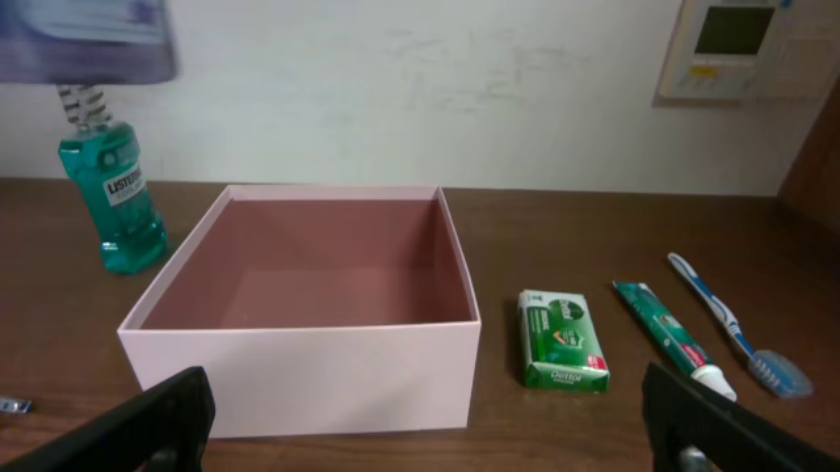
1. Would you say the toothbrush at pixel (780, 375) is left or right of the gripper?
right
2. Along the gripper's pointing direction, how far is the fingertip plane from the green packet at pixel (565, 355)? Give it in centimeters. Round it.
17 cm
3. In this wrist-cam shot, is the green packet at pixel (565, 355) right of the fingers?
yes
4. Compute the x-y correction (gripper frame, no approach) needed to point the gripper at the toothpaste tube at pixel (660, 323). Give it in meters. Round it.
right 0.20 m and down 0.14 m
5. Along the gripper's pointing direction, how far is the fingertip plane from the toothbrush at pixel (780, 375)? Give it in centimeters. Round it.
17 cm
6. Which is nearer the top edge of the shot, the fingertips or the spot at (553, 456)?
the fingertips
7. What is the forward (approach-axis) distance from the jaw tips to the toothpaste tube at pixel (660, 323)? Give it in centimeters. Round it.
22 cm
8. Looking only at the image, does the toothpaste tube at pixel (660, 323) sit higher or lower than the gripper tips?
higher
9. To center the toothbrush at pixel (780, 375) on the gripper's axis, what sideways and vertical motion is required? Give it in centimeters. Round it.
right 27 cm and down 15 cm
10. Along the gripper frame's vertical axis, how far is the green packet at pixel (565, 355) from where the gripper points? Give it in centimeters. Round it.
down 13 cm
